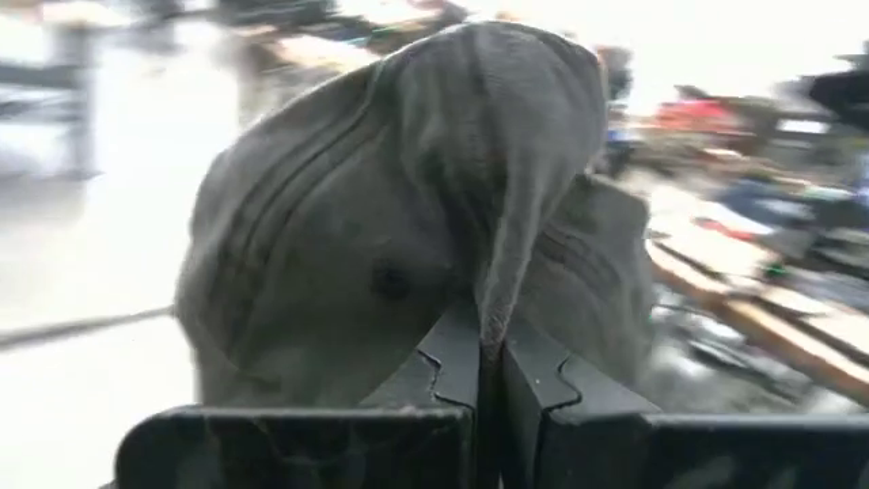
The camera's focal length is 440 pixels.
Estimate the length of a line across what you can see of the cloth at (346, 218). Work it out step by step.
Actual span ≈ 12.5 cm
Endpoints: (190, 230), (634, 198)
Span in the image = sqrt((634 - 190)^2 + (230 - 198)^2) = 445 px
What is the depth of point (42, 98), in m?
2.31
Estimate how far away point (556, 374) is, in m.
0.07
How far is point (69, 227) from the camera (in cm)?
202.2
